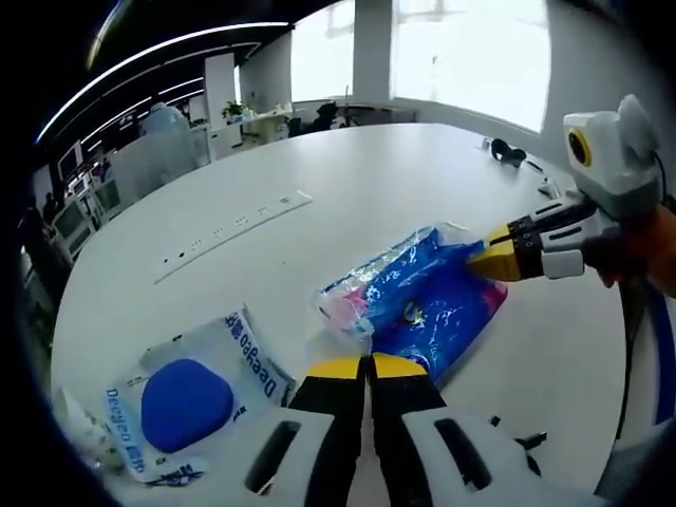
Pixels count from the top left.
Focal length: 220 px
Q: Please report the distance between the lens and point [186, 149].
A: 27.9 in
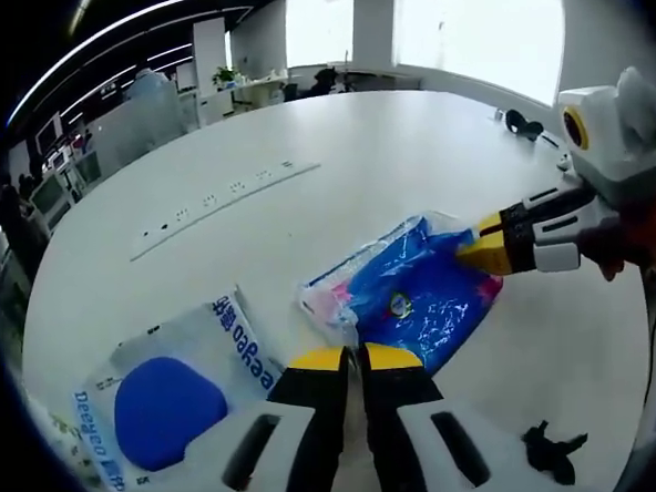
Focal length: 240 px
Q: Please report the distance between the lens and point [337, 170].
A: 12.5 in
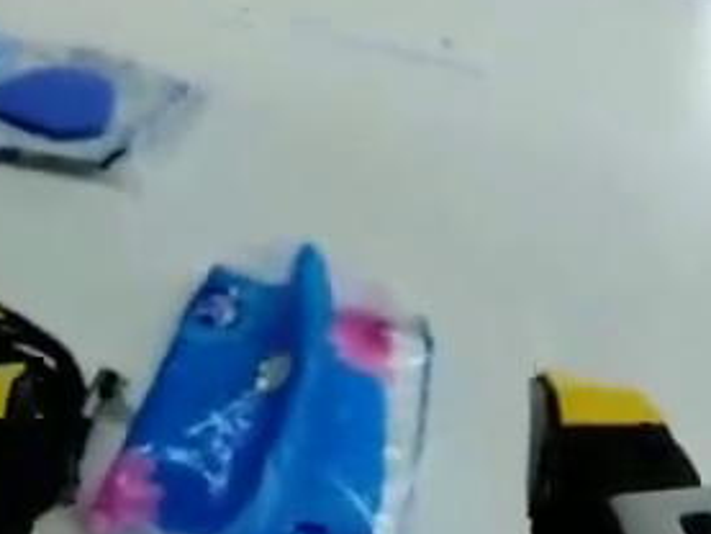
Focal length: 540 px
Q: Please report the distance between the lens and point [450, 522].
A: 7.5 in
